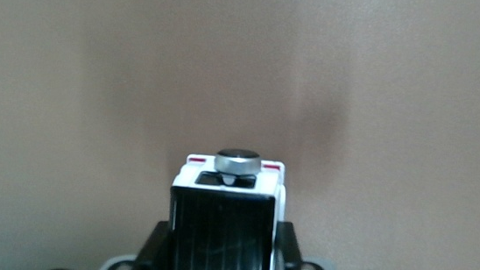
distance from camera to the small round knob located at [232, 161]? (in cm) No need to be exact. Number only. 14
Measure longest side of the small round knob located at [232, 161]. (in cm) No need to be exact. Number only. 2
